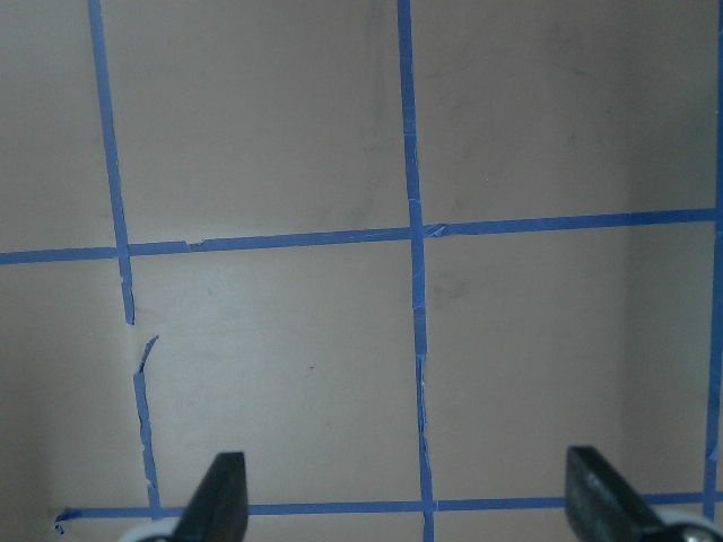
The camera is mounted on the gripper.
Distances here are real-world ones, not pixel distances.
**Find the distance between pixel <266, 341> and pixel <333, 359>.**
My estimate is 6.0 cm.

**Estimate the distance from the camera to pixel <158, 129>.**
Somewhere near 42.3 cm.

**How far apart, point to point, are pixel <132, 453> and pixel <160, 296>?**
It's about 14.9 cm.

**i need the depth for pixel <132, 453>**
Roughly 46.9 cm from the viewpoint.

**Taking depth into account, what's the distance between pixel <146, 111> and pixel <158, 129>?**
Close to 1.7 cm.

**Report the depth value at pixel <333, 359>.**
That's 44.5 cm.

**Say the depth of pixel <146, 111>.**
Its depth is about 42.1 cm.

